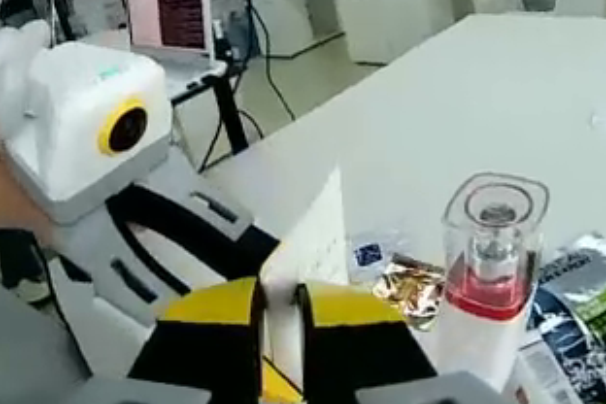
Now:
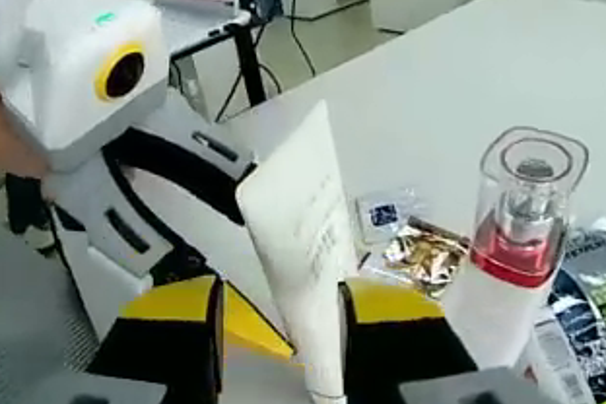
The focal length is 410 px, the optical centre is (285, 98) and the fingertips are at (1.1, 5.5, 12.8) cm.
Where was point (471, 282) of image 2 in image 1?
[448, 320]
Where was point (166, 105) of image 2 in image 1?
[168, 163]
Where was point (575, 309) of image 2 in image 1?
[563, 327]
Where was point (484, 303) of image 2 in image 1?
[461, 338]
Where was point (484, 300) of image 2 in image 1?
[461, 335]
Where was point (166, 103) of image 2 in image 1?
[168, 161]
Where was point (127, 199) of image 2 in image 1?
[132, 249]
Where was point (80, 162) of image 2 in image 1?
[84, 213]
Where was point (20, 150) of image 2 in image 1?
[26, 204]
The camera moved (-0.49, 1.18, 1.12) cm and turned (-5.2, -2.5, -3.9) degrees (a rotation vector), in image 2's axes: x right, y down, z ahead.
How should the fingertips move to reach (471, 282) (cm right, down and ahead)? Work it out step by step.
In image 1: (448, 320)
Lens distortion: too large to triangulate
Estimated depth ≈ 14.4 cm
Right of the camera ≈ 7.7 cm
Down from the camera ≈ 7.6 cm
From the fingertips = (right, down, depth) - fingertips = (7.7, 7.6, 14.4) - (1.1, 5.5, 12.8) = (6.6, 2.1, 1.6) cm
Would closing now pinch that exact spot? no
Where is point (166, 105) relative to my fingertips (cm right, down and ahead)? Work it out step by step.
In image 1: (168, 163)
Lens distortion: too large to triangulate
Estimated depth ≈ 21.1 cm
Right of the camera ≈ -6.3 cm
Down from the camera ≈ 0.4 cm
From the fingertips = (right, down, depth) - fingertips = (-6.3, 0.4, 21.1) - (1.1, 5.5, 12.8) = (-7.4, -5.1, 8.3) cm
Would closing now pinch that exact spot? no
